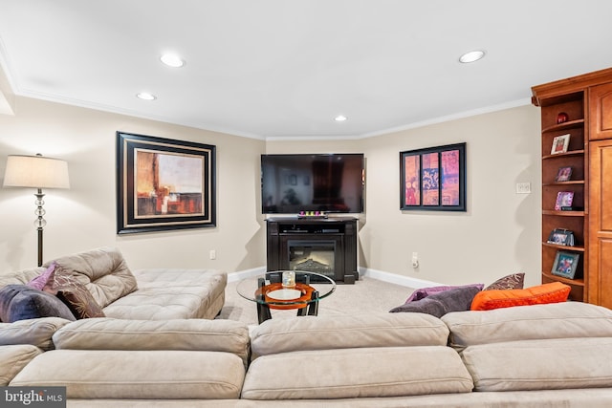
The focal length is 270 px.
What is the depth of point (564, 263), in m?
2.502
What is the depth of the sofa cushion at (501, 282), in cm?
147.0
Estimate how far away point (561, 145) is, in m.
2.547
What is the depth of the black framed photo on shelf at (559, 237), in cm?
254.0
